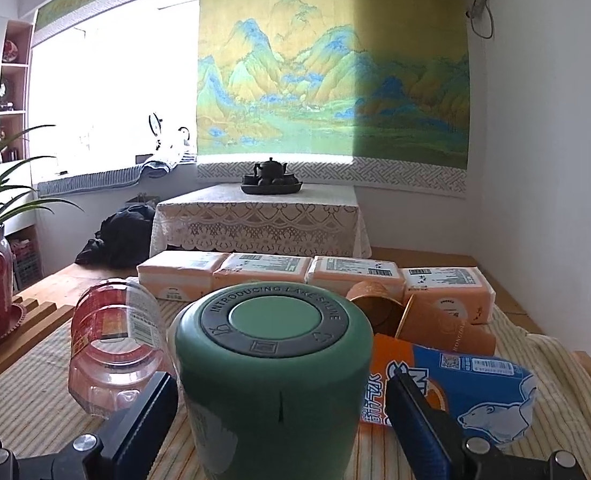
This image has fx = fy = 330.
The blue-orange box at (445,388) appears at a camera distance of eighteen centimetres.
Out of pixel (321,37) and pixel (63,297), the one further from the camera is pixel (321,37).
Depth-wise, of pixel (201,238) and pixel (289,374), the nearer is pixel (289,374).
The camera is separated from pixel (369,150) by one hundred sixty-five centimetres.
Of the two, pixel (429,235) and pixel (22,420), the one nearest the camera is pixel (22,420).
